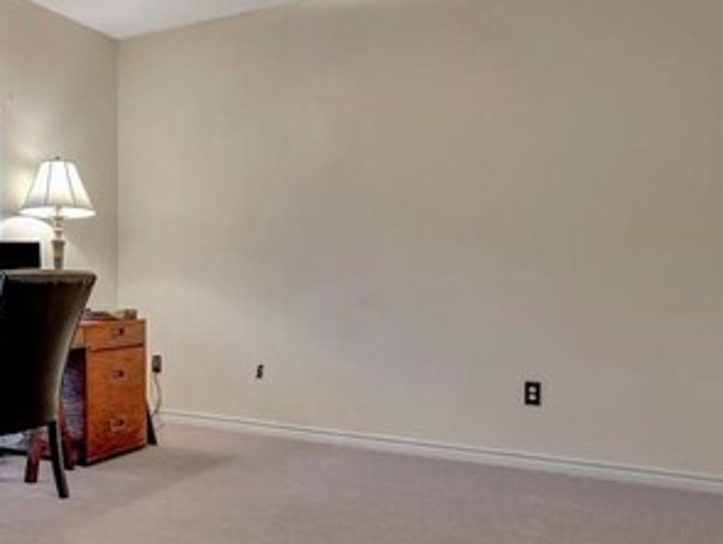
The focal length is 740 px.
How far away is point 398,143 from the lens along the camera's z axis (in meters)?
4.10

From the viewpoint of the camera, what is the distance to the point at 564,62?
150 inches

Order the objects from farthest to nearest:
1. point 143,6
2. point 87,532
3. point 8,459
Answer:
point 143,6
point 8,459
point 87,532

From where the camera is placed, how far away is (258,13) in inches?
174

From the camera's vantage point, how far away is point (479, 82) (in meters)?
3.95

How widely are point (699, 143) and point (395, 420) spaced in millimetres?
1906

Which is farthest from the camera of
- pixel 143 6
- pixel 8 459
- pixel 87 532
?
pixel 143 6

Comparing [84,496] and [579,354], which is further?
[579,354]

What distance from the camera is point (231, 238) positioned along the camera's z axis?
14.6 feet

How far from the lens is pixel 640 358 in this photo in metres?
3.65

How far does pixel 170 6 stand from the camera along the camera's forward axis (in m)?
4.23

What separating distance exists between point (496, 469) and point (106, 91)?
3.28 meters

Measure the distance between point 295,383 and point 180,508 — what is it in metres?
1.47

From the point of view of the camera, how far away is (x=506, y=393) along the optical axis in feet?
12.6

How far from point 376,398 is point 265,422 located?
2.33ft

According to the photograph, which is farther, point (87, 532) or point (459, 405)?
point (459, 405)

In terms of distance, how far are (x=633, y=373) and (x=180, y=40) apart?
3.21 meters

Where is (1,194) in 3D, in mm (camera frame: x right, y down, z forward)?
(-1987, -431, 3793)

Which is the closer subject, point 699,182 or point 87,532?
point 87,532

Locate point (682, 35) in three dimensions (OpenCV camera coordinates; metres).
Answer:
(1.36, -1.03, 3.63)

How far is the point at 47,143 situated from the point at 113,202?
670mm

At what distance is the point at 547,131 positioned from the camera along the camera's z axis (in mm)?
3821

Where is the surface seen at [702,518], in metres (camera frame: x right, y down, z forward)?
(1.29, 0.97, 3.15)
